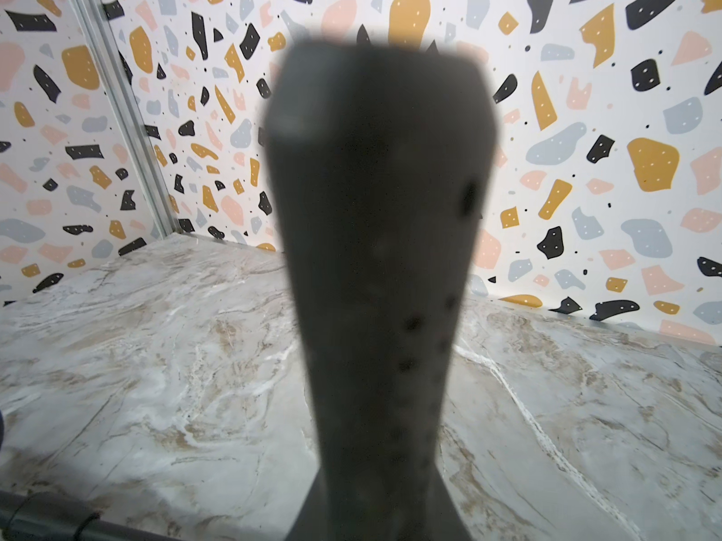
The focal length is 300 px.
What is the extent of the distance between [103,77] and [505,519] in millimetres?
862

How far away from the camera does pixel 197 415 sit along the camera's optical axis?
0.31 metres

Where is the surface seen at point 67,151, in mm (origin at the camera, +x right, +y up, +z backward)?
(-528, 201, -578)

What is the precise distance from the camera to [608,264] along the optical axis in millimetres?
374

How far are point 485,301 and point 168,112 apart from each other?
26.13 inches

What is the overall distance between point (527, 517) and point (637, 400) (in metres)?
0.17

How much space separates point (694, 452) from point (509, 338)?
0.17 meters

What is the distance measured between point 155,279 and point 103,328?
0.12 m

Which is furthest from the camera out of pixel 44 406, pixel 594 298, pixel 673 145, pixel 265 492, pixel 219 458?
pixel 594 298

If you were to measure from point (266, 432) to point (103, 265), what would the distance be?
0.52 m

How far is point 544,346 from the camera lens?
0.35 meters

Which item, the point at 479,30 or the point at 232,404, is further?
the point at 479,30

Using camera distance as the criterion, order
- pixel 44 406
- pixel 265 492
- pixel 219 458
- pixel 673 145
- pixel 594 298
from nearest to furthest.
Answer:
pixel 265 492, pixel 219 458, pixel 673 145, pixel 44 406, pixel 594 298

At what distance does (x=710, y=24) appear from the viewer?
0.847 ft

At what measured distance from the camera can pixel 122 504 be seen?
24.7 centimetres

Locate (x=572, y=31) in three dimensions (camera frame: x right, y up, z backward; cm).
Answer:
(22.2, 23.4, -30.3)

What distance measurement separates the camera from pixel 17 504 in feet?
0.66

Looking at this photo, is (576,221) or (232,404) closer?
(232,404)

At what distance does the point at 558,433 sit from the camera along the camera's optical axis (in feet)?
0.86

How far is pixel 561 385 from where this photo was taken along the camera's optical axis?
0.30 m

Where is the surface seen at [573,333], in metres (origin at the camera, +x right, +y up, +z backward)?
(0.265, -0.073, -0.363)

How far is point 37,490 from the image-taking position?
0.860 feet

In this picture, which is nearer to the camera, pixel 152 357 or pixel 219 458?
pixel 219 458
